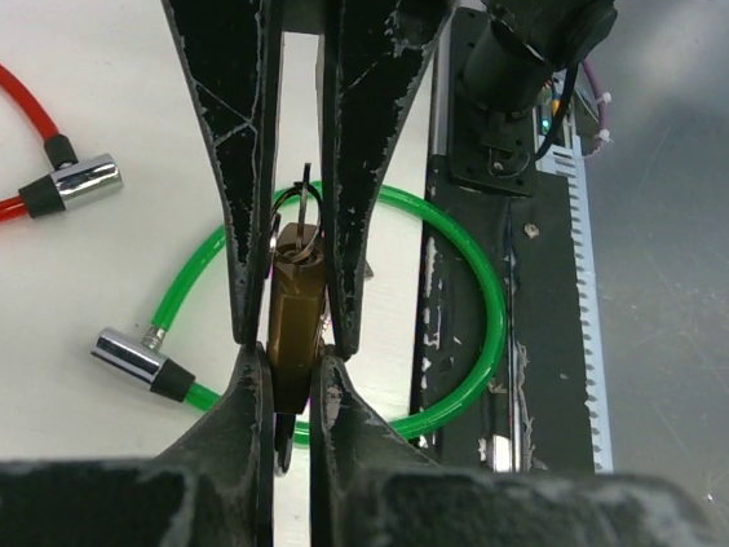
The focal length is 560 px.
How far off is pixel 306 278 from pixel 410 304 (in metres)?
0.268

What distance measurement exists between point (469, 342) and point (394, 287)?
0.198ft

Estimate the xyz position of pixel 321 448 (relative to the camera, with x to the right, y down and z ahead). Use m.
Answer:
(-0.007, 0.026, 0.083)

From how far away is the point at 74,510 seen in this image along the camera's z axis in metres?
0.031

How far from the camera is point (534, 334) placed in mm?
390

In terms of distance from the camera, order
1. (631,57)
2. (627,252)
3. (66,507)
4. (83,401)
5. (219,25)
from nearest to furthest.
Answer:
(66,507) < (219,25) < (83,401) < (627,252) < (631,57)

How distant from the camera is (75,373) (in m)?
0.299

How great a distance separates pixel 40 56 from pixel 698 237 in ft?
1.731

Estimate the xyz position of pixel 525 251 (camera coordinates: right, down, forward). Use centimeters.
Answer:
(11.5, -1.6, 42.1)

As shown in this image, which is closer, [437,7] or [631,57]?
[437,7]

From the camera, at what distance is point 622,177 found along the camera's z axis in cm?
48.5

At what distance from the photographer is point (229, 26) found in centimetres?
8.4

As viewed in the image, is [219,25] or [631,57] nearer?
[219,25]

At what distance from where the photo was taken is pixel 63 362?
0.983 ft

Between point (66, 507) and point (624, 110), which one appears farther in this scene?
point (624, 110)

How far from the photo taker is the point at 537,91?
1.480 ft

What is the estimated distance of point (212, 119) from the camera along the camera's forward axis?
0.093 metres

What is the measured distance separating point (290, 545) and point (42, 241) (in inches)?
12.33

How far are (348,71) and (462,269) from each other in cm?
32.0

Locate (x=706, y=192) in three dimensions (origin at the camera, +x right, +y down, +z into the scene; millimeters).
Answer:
(286, -68, 503)

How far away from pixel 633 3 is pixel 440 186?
14.00 inches

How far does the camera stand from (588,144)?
0.493 m

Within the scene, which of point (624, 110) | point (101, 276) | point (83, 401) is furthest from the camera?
point (624, 110)
